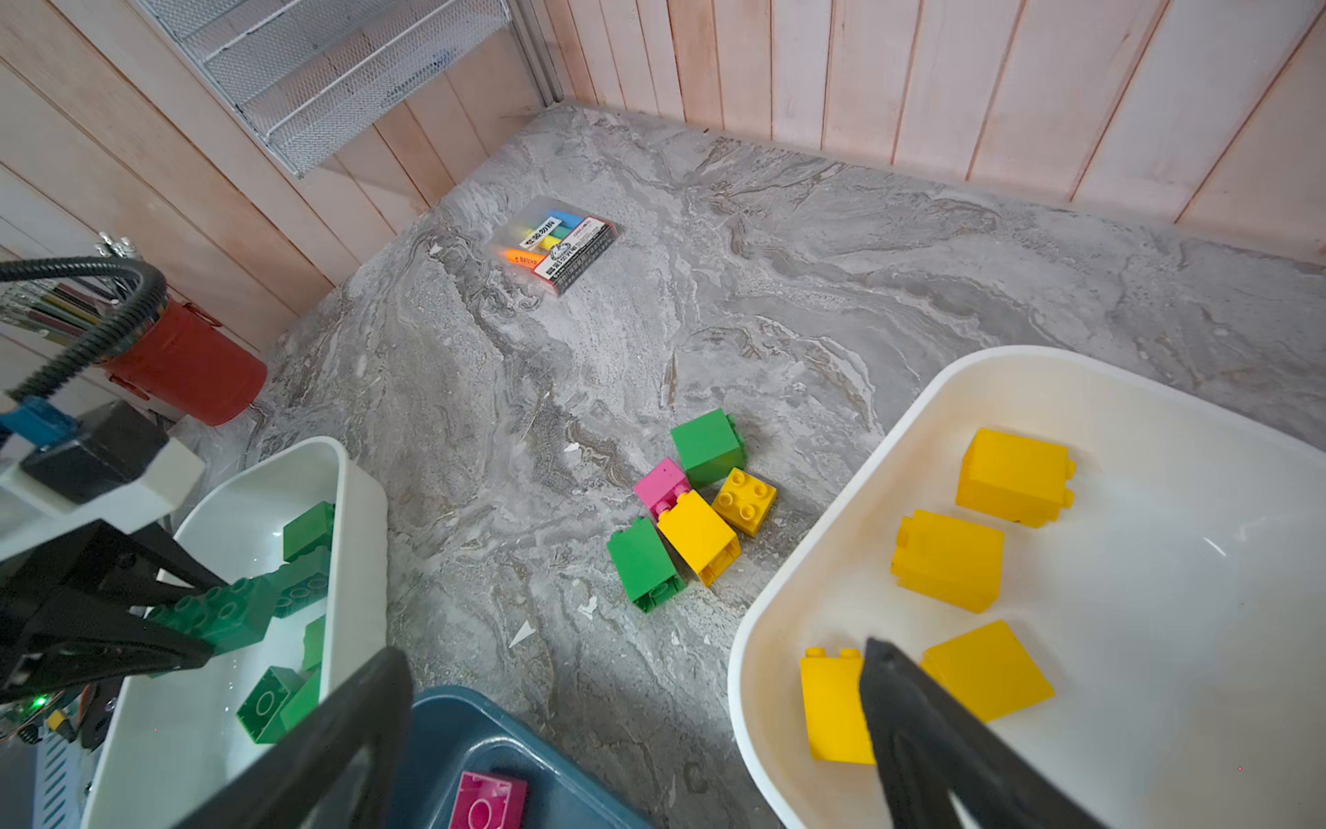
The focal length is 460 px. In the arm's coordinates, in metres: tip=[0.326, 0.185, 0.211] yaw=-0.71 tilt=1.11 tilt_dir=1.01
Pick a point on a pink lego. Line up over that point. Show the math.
Pink lego: pixel (490, 798)
Where the gripper would land: (736, 725)
Error right in the picture ≈ -0.131 m
Error up in the picture ≈ -0.028 m
Picture right, in the arm's axes = (cos(yaw), sin(yaw)) = (cos(-0.71), sin(-0.71)) = (0.758, -0.652)
Picture up, in the arm's axes = (-sin(yaw), cos(yaw)) = (0.652, 0.758)
Move = error right × picture right + error up × picture up = -0.131 × (0.758, -0.652) + (-0.028) × (0.652, 0.758) = (-0.118, 0.064) m
Target = tip + move = (0.326, 0.185) + (-0.118, 0.064) = (0.208, 0.249) m
Length of the move = √((-0.118)² + 0.064²) = 0.134 m
Lined up already (within 0.02 m)? 0.134 ≥ 0.02, so no
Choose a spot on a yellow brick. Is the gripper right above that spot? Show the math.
Yellow brick: pixel (743, 502)
Where the gripper would land: (736, 725)
Error right in the picture ≈ 0.022 m
Error up in the picture ≈ 0.113 m
Picture right, in the arm's axes = (cos(yaw), sin(yaw)) = (cos(-0.71), sin(-0.71)) = (0.758, -0.652)
Picture up, in the arm's axes = (-sin(yaw), cos(yaw)) = (0.652, 0.758)
Move = error right × picture right + error up × picture up = 0.022 × (0.758, -0.652) + 0.113 × (0.652, 0.758) = (0.090, 0.071) m
Target = tip + move = (0.326, 0.185) + (0.090, 0.071) = (0.416, 0.256) m
Length of the move = √(0.090² + 0.071²) = 0.115 m
Lined up (within 0.02 m)? 0.115 ≥ 0.02, so no
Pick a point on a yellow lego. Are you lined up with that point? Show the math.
Yellow lego: pixel (1015, 470)
Where the gripper would land: (736, 725)
Error right in the picture ≈ 0.163 m
Error up in the picture ≈ 0.098 m
Picture right, in the arm's axes = (cos(yaw), sin(yaw)) = (cos(-0.71), sin(-0.71)) = (0.758, -0.652)
Picture up, in the arm's axes = (-sin(yaw), cos(yaw)) = (0.652, 0.758)
Move = error right × picture right + error up × picture up = 0.163 × (0.758, -0.652) + 0.098 × (0.652, 0.758) = (0.187, -0.032) m
Target = tip + move = (0.326, 0.185) + (0.187, -0.032) = (0.513, 0.153) m
Length of the move = √(0.187² + (-0.032)²) = 0.190 m
Lined up (within 0.02 m)? 0.190 ≥ 0.02, so no
